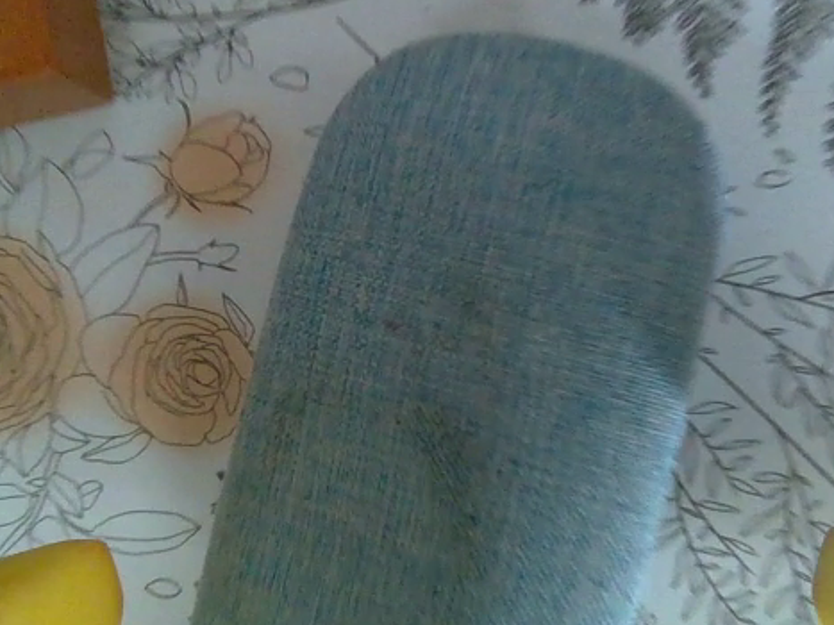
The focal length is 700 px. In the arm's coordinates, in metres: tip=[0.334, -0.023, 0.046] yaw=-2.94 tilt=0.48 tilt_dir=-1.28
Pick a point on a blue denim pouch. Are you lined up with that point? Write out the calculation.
Blue denim pouch: at (465, 334)
Going straight down, the gripper lands at: (465, 569)
Error right in the picture ≈ 0.000 m
Error up in the picture ≈ 0.032 m
Picture right, in the arm's axes = (cos(yaw), sin(yaw)) = (cos(-2.94), sin(-2.94)) = (-0.980, -0.200)
Picture up, in the arm's axes = (-sin(yaw), cos(yaw)) = (0.200, -0.980)
Move = error right * picture right + error up * picture up = 0.000 * (-0.980, -0.200) + 0.032 * (0.200, -0.980) = (0.006, -0.031) m
Target = tip + move = (0.334, -0.023) + (0.006, -0.031) = (0.340, -0.054) m
Length of the move = sqrt(0.006^2 + (-0.031)^2) = 0.032 m
Lined up (within 0.02 m)? 0.032 >= 0.02, so no
